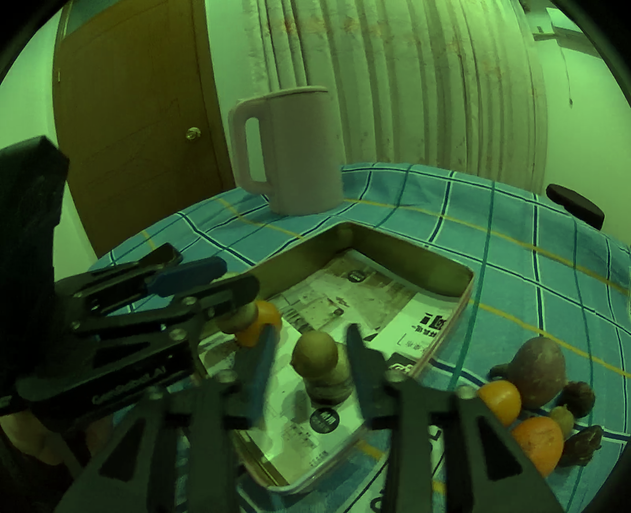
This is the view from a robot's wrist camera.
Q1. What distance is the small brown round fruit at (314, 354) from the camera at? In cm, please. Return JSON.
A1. {"value_cm": 11}

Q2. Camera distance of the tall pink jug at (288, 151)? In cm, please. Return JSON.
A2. {"value_cm": 34}

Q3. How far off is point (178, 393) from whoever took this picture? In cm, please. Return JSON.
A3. {"value_cm": 7}

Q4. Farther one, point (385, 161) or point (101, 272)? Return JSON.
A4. {"value": "point (385, 161)"}

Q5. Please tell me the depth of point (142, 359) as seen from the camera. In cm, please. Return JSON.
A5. {"value_cm": 6}

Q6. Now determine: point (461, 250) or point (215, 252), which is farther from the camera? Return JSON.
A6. {"value": "point (215, 252)"}

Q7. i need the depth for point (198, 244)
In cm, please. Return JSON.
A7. {"value_cm": 35}

